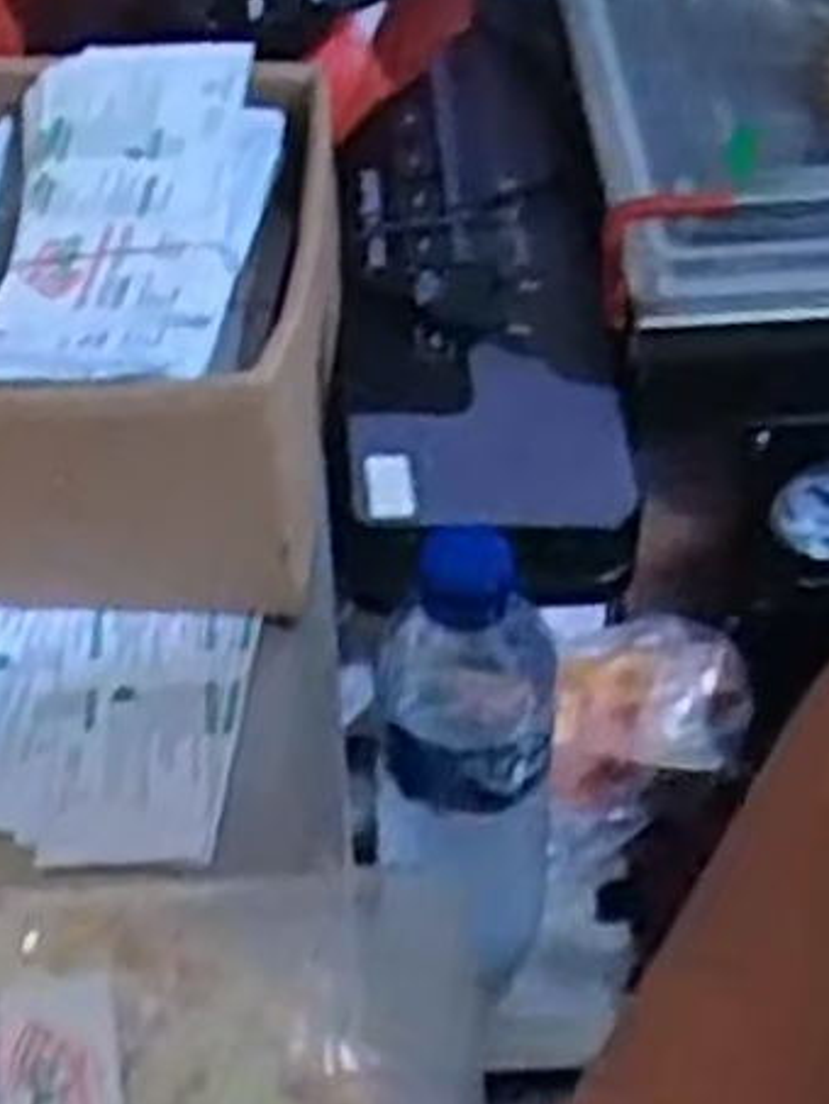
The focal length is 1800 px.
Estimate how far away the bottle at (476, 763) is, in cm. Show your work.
Endpoints: (488, 526), (488, 990)
Actual span ≈ 17.3 cm
Span in the image = 990 - 526 = 464 px
Distance from the camera = focal length × actual span / span in the image = 1800 × 17.3 / 464 = 67.1 cm
